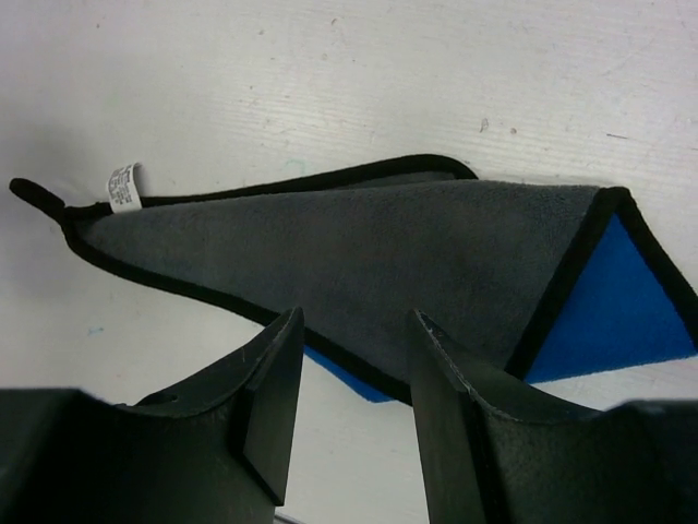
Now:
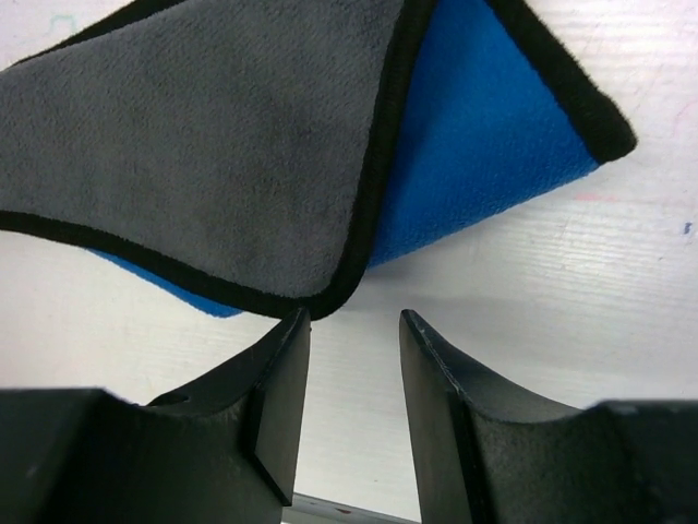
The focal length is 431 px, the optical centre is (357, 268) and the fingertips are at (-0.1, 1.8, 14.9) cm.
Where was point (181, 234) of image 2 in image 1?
[365, 337]
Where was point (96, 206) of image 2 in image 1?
[294, 302]
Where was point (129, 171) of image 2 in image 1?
[329, 283]
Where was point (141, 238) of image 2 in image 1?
[328, 333]
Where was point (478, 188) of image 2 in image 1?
[611, 353]
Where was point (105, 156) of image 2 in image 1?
[311, 268]
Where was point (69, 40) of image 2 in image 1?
[302, 183]
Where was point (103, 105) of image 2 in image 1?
[328, 237]
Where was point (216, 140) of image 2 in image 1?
[414, 279]
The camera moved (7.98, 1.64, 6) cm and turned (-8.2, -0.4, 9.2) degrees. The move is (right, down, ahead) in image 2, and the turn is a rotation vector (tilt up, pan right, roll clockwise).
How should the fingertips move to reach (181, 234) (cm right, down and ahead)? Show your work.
Same point in image 1: (365, 337)
Lens distortion: small
Corrected for the turn = (365, 337) rotated by (8.2, 0.4, -9.2) degrees = (374, 273)
Parallax in x = 374 - 181 = 193 px
Pixels from centre = 374 - 357 = 17 px
Depth = (focal length * move right - pixels from centre * move ahead) / parallax = (431 * 7.98 - 17 * 6) / 193 = (3439.38 - 102) / 193 = 3337.38 / 193 = 17.3 cm
Right of the camera = (x - centre x) * depth / focal length = (181 - 357) * 17.3 / 431 = -7.1 cm
Down from the camera = (y - centre y) * depth / focal length = (234 - 268) * 17.3 / 431 = -1.4 cm
Offset = (right, down, depth) - fingertips = (-7.1, -1.4, 17.3) - (-0.1, 1.8, 14.9) = (-7.0, -3.2, 2.4) cm
Between the fingers? no
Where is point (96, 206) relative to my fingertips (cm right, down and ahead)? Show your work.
Same point in image 1: (294, 302)
Lens distortion: small
Corrected for the turn = (294, 302) rotated by (8.2, 0.4, -9.2) degrees = (299, 250)
Parallax in x = 299 - 96 = 203 px
Pixels from centre = 299 - 357 = -58 px
Depth = (focal length * move right - pixels from centre * move ahead) / parallax = (431 * 7.98 - (-58) * 6) / 203 = (3439.38 - (-348)) / 203 = 3787.38 / 203 = 18.7 cm
Right of the camera ~ -11.5 cm
Down from the camera ~ -2.7 cm
Offset = (right, down, depth) - fingertips = (-11.5, -2.7, 18.7) - (-0.1, 1.8, 14.9) = (-11.4, -4.5, 3.8) cm
Between the fingers? no
